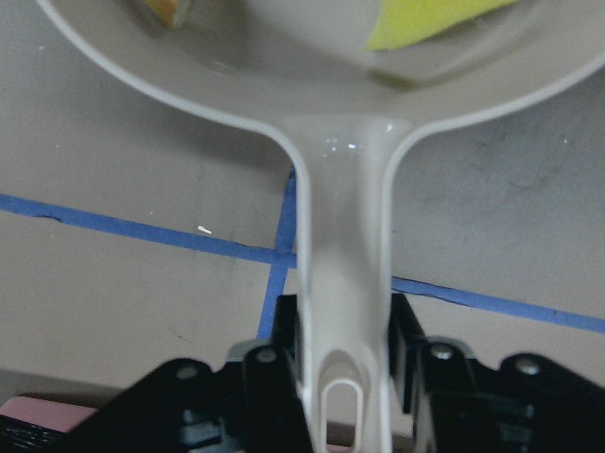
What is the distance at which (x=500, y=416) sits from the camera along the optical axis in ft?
0.335

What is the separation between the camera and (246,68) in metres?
0.185

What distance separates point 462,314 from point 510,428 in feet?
0.533

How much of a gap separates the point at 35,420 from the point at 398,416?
0.733 ft

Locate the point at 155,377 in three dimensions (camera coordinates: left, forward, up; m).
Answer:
(0.035, 0.100, -0.035)

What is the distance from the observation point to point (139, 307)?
0.256m

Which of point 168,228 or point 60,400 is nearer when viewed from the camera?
point 168,228

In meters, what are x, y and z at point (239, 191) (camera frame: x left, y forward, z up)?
(0.035, 0.229, 0.018)

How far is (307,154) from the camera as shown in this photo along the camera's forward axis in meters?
0.157

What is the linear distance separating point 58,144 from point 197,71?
0.096 m

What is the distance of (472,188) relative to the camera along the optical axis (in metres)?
0.228

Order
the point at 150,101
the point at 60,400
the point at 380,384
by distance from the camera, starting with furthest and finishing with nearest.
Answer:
the point at 60,400 → the point at 150,101 → the point at 380,384

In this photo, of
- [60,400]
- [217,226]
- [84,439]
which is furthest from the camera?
[60,400]

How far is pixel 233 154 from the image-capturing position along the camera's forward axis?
222 millimetres

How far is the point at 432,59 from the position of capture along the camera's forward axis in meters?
0.180

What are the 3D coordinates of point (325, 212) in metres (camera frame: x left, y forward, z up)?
(-0.007, 0.158, 0.005)

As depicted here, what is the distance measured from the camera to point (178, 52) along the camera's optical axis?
17.6 centimetres

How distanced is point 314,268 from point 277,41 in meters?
0.100

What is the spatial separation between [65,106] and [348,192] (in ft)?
0.496

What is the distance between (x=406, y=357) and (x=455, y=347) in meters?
0.014

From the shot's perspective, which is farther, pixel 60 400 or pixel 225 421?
pixel 60 400

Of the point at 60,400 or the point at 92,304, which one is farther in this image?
the point at 60,400

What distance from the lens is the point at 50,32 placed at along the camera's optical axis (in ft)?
0.660
